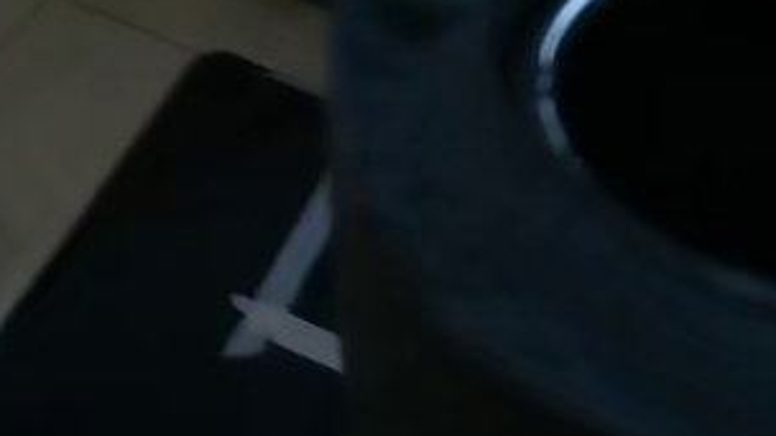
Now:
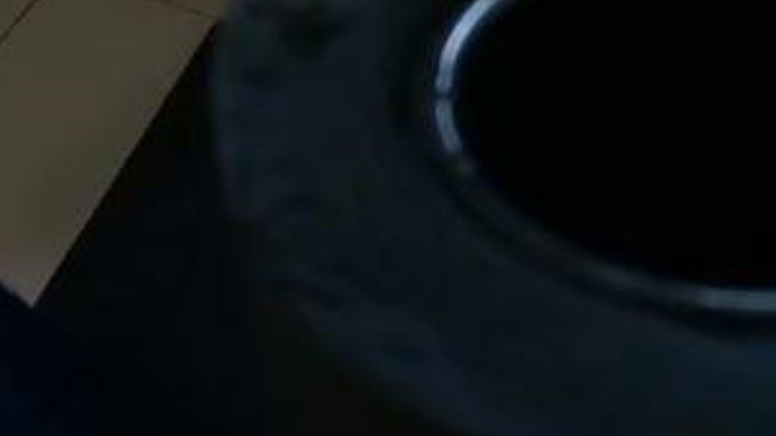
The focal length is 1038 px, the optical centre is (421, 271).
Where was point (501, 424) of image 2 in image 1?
on the gripper
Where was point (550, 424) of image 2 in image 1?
on the gripper
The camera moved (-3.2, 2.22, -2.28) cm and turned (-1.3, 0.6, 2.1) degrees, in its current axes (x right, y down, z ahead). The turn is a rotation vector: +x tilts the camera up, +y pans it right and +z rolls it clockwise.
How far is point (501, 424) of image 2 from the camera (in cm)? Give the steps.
In image 1: it moves with the camera, so can't triangulate
Depth by eye ≈ 3.8 cm
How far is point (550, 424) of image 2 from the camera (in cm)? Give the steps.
In image 1: it moves with the camera, so can't triangulate
Depth by eye ≈ 3.8 cm
